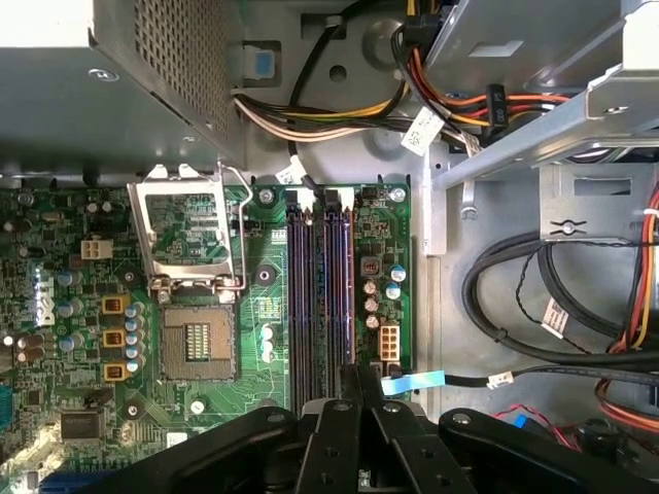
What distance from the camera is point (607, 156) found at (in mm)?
185

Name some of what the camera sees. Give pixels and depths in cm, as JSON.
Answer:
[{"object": "open processor socket", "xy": [197, 341], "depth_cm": 22.4}]

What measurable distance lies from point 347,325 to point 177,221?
108 millimetres

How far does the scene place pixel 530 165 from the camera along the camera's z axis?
0.177m

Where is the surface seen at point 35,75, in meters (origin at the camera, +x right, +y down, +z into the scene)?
(-0.069, -0.041, 0.095)

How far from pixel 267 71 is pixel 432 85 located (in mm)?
94

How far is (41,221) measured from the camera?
0.726ft

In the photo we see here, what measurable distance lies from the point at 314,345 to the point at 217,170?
0.104 metres

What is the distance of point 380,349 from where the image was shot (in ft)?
0.703

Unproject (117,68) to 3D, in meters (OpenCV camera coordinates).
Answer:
(-0.048, -0.042, 0.092)

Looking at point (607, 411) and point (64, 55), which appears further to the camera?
point (607, 411)

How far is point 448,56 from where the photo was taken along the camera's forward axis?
0.170 m

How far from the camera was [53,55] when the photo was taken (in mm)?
84

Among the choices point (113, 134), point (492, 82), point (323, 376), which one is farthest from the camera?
point (323, 376)

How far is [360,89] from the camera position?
9.10 inches

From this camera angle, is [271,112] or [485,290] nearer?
[271,112]

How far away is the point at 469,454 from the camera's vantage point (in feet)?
0.332

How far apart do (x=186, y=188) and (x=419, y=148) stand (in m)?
0.116
